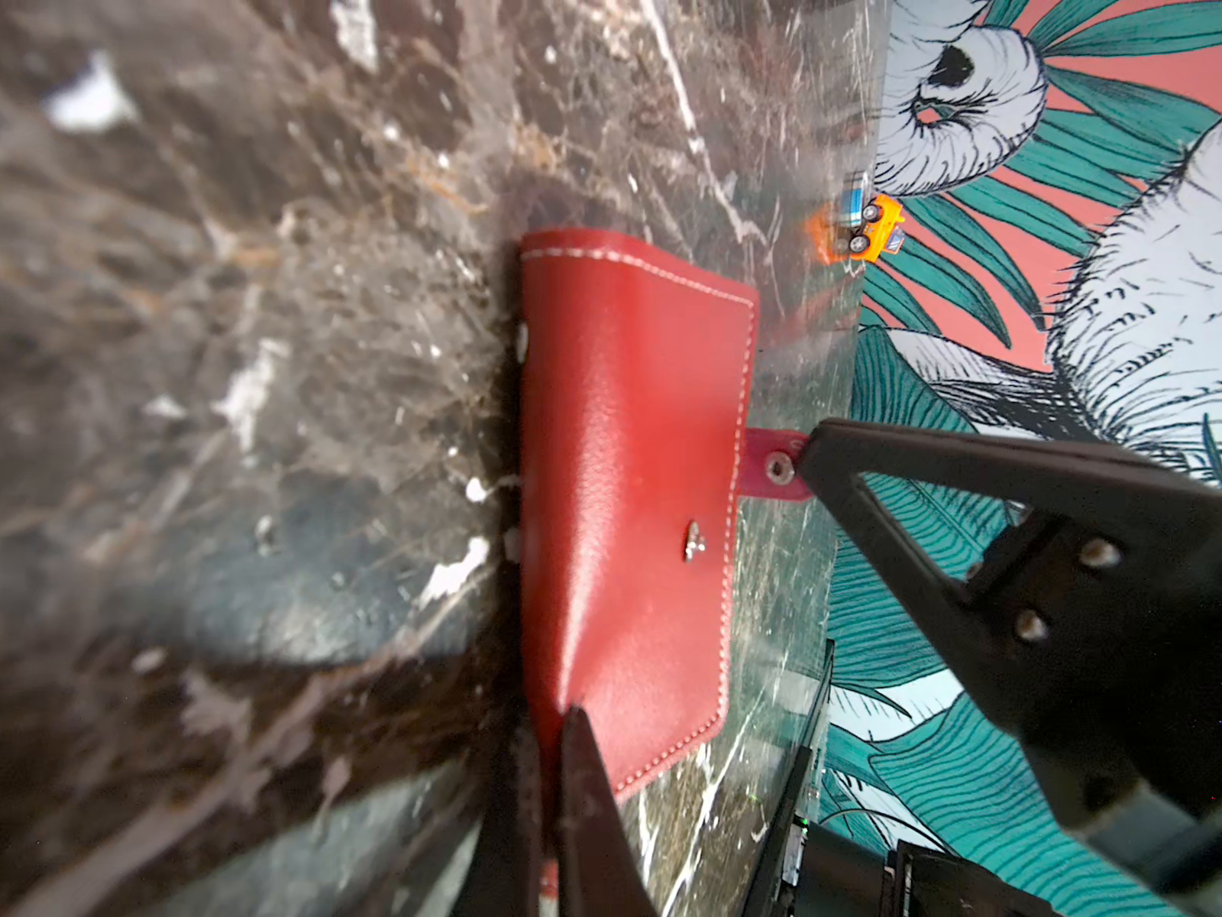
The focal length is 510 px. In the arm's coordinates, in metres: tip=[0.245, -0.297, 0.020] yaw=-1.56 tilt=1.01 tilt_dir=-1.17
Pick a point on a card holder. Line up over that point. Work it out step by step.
Card holder: at (631, 492)
Going straight down, the gripper lands at: (519, 721)
Offset right in the picture ~ 0.013 m
Offset up in the picture ~ 0.042 m
Picture right, in the arm's axes = (cos(yaw), sin(yaw)) = (cos(-1.56), sin(-1.56)) = (0.011, -1.000)
Picture up, in the arm's axes = (-sin(yaw), cos(yaw)) = (1.000, 0.011)
Move = offset right * picture right + offset up * picture up = 0.013 * (0.011, -1.000) + 0.042 * (1.000, 0.011) = (0.042, -0.013) m
Goal = tip + move = (0.245, -0.297) + (0.042, -0.013) = (0.287, -0.310) m
Distance to move = sqrt(0.042**2 + (-0.013)**2) = 0.044 m
Lined up to begin with (within 0.02 m)? 0.044 >= 0.02, so no
